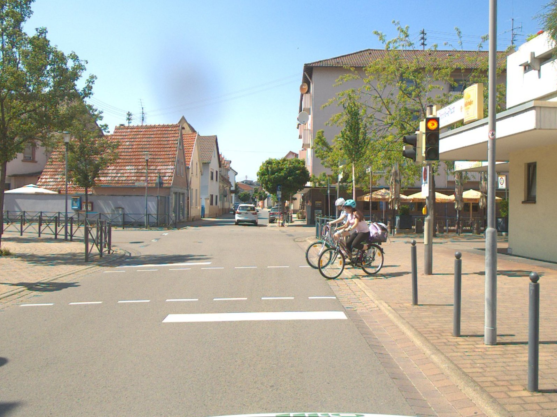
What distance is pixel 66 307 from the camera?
8589 millimetres

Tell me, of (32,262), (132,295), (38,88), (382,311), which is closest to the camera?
(382,311)

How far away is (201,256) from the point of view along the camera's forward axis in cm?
1669

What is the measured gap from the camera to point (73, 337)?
6565 mm

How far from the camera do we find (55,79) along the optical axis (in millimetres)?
16405

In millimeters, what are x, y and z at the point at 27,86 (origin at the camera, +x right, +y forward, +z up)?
(-6647, 15027, 3080)

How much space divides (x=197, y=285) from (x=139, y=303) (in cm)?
177

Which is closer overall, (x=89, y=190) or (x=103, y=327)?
(x=103, y=327)

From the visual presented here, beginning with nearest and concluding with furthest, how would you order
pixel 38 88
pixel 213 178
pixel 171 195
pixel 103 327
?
1. pixel 103 327
2. pixel 38 88
3. pixel 171 195
4. pixel 213 178

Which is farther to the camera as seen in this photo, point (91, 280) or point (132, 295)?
point (91, 280)

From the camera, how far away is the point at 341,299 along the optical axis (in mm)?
8823

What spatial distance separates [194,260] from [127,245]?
29.2 feet

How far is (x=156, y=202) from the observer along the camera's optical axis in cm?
3816

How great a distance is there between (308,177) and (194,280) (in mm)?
32219

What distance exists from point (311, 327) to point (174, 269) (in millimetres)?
6796

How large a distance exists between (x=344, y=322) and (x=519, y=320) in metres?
2.12

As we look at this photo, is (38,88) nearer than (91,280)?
No

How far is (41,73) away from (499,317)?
13.5m

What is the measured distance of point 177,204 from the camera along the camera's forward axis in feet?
148

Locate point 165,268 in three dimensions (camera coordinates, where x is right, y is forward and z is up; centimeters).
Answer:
(-264, 1321, -134)

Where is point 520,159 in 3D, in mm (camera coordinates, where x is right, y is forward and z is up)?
(6523, 14982, 1263)

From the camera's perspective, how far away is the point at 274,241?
23769mm

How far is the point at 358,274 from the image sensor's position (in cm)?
1142
